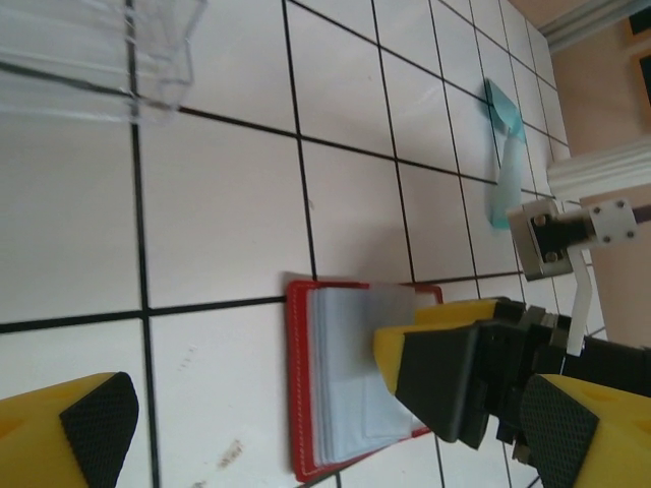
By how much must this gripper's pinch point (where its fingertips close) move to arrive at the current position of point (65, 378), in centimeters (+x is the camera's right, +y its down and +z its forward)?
(-9.9, 1.6, 5.7)

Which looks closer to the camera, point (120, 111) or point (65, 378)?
point (65, 378)

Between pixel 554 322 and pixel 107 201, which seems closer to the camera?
pixel 107 201

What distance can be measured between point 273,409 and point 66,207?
135mm

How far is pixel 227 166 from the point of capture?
215 millimetres

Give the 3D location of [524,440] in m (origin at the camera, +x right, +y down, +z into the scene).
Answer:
(0.094, 0.091, 0.187)

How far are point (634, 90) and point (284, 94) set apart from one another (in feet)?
2.250

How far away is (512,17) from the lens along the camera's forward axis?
0.585 meters

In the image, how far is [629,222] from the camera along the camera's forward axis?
17.5cm

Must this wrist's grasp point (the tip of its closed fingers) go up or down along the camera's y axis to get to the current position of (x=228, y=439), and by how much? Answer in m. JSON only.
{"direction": "down", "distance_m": 0.057}

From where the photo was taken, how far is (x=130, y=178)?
0.590 feet

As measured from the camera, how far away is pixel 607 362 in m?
0.185

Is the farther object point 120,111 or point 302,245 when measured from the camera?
point 302,245

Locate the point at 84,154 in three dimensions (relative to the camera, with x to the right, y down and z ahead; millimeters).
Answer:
(-101, -39, 168)

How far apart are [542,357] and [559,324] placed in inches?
2.06

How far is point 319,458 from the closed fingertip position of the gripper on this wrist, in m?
0.139

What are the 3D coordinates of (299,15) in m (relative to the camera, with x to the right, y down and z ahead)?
(-0.017, -0.159, 0.274)

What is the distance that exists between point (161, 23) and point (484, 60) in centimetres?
41.1

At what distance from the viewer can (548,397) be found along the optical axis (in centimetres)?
8.4

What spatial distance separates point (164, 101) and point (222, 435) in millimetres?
163

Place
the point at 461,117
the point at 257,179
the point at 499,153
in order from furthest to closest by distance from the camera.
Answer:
the point at 499,153 → the point at 461,117 → the point at 257,179

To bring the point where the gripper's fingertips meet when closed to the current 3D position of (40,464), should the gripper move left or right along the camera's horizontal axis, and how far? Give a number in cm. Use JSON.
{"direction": "left", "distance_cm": 4.8}

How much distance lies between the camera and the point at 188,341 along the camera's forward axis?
18.5 centimetres

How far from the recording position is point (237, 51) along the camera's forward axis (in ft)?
0.765

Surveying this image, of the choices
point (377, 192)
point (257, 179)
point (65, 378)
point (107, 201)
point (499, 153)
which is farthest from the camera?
point (499, 153)

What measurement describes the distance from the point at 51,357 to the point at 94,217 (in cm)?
5.7

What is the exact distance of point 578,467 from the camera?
0.244 feet
